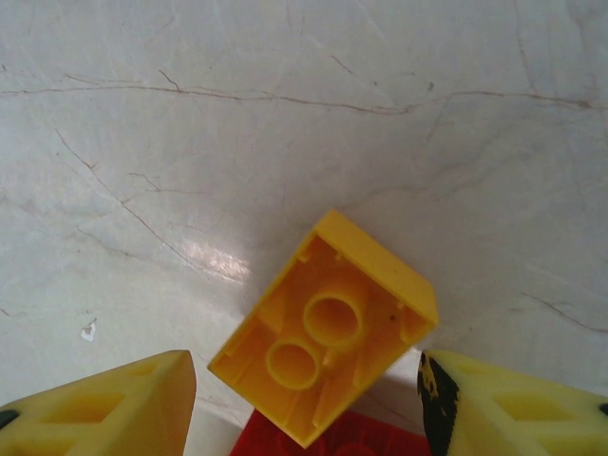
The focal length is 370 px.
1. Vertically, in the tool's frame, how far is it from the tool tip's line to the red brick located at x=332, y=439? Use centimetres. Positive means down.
+2.9
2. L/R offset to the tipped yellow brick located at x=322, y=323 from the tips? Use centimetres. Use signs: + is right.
+0.4
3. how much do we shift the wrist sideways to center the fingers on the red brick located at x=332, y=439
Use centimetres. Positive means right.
+0.8
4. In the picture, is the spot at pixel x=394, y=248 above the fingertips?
yes
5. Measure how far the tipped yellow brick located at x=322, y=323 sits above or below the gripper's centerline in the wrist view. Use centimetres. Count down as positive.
-1.5
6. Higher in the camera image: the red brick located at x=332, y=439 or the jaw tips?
the jaw tips
